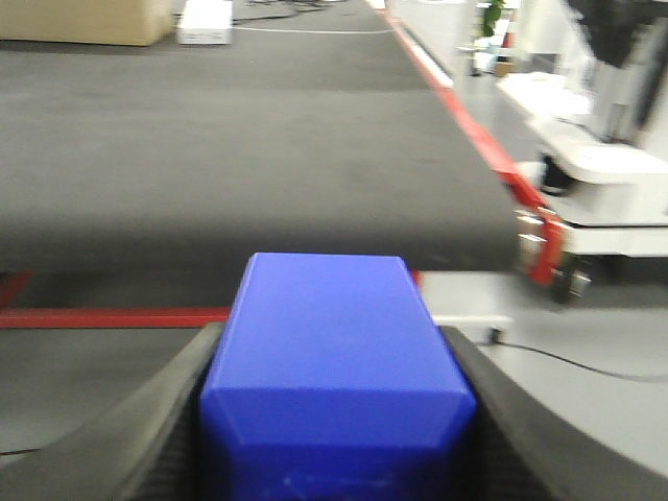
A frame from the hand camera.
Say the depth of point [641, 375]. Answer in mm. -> about 1543 millimetres
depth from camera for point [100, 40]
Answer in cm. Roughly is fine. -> about 139 centimetres
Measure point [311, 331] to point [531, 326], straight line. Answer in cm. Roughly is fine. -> about 177 centimetres
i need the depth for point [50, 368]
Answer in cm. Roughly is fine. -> about 143 centimetres
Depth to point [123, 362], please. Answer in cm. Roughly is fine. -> about 145 centimetres
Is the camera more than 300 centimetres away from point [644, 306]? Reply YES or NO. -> NO
